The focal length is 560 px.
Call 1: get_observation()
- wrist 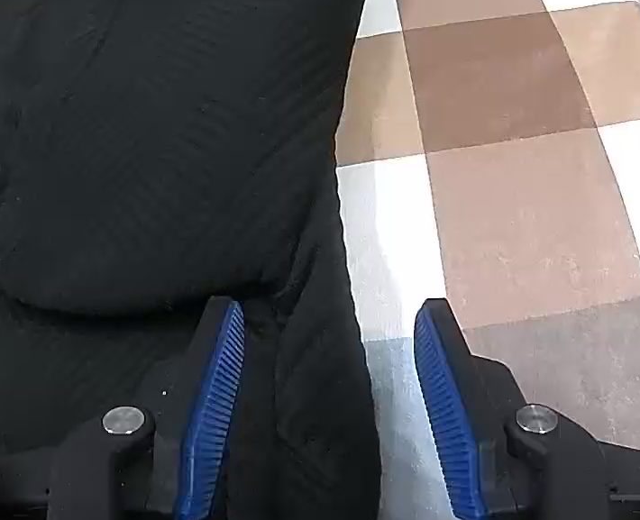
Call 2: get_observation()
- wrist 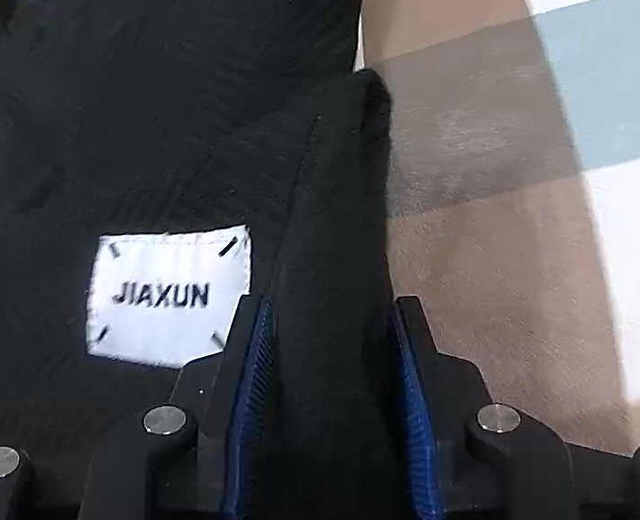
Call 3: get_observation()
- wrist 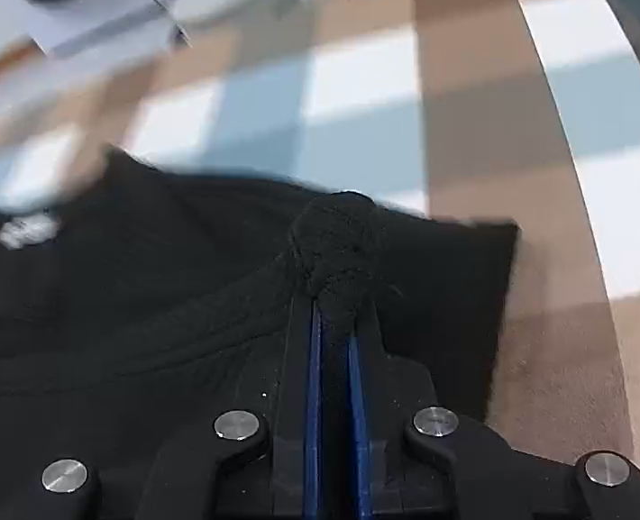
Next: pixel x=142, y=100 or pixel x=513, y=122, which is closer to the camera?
The nearer one is pixel x=513, y=122.
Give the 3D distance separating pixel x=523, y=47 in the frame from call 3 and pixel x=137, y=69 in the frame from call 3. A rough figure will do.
Estimated: 31 centimeters.
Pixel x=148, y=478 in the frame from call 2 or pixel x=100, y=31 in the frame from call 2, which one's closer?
Pixel x=148, y=478 in the frame from call 2 is closer.
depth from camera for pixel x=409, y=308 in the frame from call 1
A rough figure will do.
I'd say 18 centimeters.
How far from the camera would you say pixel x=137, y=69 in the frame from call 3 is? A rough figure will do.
42 centimeters.
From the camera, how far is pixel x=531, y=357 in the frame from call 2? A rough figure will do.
Close to 14 centimeters.
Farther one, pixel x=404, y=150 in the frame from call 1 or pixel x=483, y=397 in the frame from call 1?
Looks like pixel x=404, y=150 in the frame from call 1.
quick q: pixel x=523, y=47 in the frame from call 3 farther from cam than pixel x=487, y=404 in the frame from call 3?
yes
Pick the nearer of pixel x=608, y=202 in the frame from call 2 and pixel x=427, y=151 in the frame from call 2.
Pixel x=608, y=202 in the frame from call 2, I think.
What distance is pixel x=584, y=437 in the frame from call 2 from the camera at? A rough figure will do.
It's roughly 12 centimeters from the lens.
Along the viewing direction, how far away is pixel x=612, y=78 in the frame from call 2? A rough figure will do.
I'd say 15 centimeters.
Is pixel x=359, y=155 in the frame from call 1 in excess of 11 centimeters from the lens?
yes
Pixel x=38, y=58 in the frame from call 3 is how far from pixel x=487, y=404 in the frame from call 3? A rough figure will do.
It comes to 256 centimeters.
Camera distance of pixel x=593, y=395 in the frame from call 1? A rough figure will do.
Around 15 centimeters.
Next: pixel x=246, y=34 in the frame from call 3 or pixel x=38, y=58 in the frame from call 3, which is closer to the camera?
Pixel x=246, y=34 in the frame from call 3 is nearer.
